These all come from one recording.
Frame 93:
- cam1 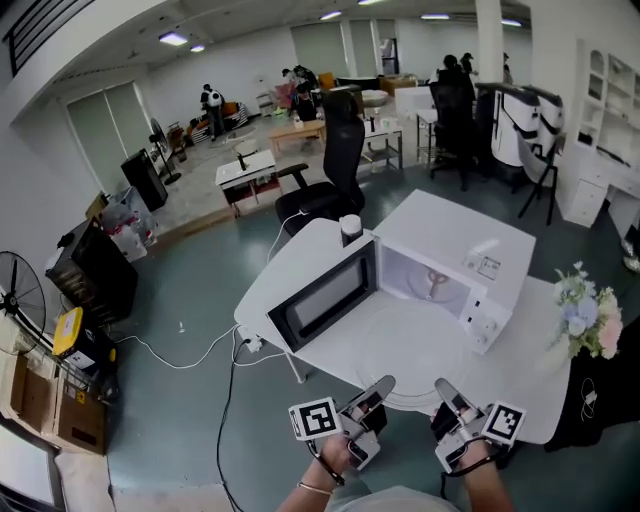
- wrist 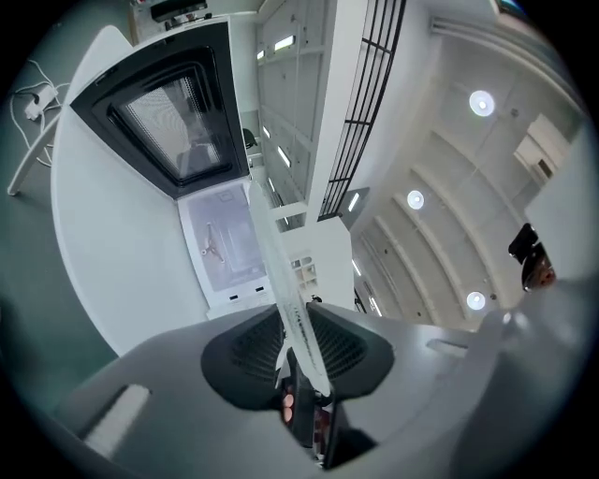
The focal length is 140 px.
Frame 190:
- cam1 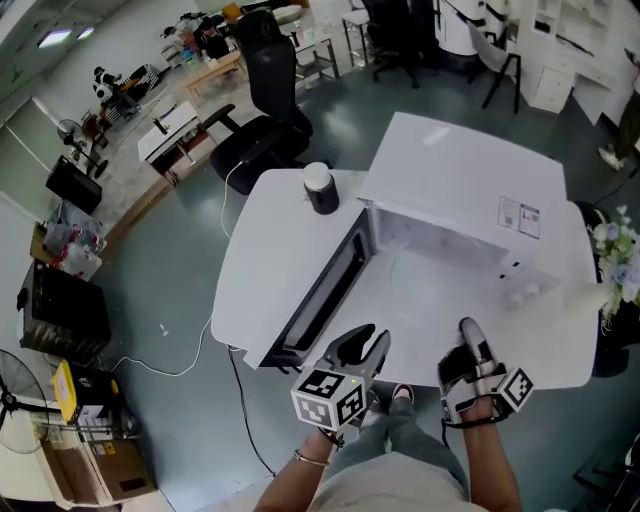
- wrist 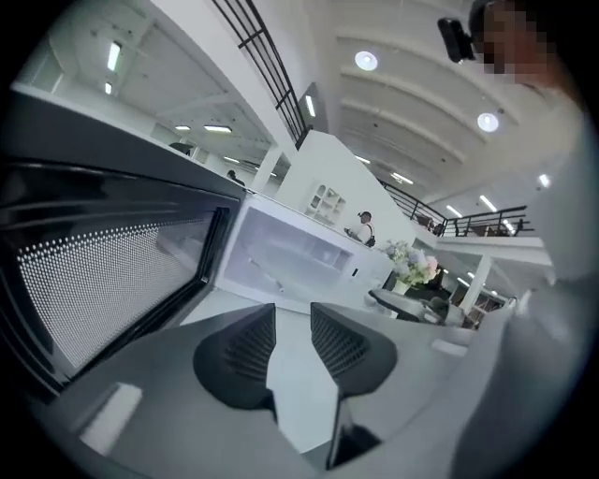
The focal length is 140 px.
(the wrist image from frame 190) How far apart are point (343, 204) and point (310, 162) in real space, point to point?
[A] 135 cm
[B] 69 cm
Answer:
[A]
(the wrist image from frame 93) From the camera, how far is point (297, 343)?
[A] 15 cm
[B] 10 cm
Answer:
[B]
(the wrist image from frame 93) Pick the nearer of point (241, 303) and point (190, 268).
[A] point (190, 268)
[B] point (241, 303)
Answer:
[A]
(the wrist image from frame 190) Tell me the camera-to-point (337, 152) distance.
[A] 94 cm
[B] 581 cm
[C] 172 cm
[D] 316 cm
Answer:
[D]
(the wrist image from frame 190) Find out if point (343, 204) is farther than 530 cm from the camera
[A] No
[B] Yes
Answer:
[A]
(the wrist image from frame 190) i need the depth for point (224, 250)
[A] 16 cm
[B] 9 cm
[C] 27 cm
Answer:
[C]
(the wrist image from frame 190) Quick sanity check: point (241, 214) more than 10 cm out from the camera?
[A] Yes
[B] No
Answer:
[A]
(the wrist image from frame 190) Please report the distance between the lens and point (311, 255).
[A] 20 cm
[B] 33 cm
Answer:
[B]
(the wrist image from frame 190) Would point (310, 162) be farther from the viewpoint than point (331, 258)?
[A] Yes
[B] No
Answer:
[A]
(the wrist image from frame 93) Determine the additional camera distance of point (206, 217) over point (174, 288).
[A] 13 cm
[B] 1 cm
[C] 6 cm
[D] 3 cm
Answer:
[A]
